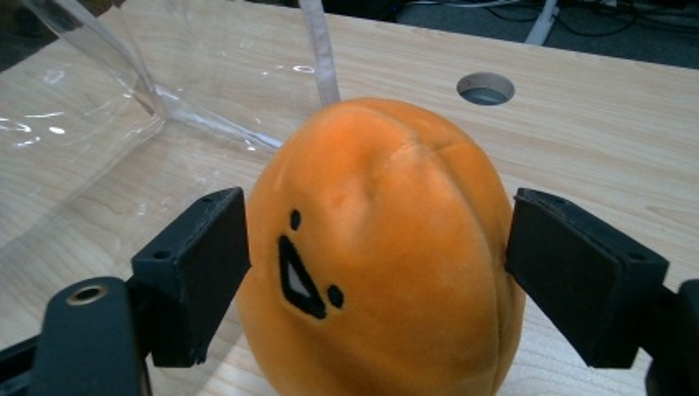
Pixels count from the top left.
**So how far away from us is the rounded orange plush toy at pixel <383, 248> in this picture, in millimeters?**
around 77 mm

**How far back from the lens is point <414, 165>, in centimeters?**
around 8.1 cm

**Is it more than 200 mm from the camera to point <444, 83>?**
yes

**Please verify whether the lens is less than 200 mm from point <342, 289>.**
yes

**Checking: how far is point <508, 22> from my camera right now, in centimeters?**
around 153.7 cm

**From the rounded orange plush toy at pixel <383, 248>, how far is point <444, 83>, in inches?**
around 11.4 in

